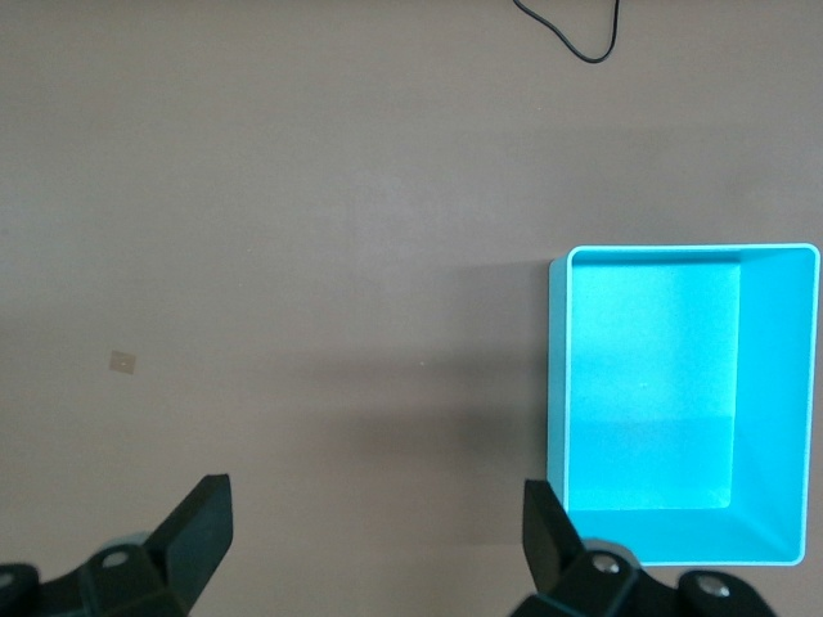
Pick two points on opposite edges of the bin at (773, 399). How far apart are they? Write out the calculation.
Physical size ≈ 33.0 cm
Edges: (680, 565), (684, 247)
Size in pixels = √((684 - 680)² + (565 - 247)²) = 318 px
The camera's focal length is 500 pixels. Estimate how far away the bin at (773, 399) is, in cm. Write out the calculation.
Depth = focal length · physical size / size in pixels = 500 · 33.0 / 318 = 51.9 cm
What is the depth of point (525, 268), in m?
0.57
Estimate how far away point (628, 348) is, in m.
0.58
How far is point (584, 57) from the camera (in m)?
0.56
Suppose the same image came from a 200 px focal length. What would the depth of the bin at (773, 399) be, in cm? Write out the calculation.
Depth = focal length · physical size / size in pixels = 200 · 33.0 / 318 = 20.8 cm
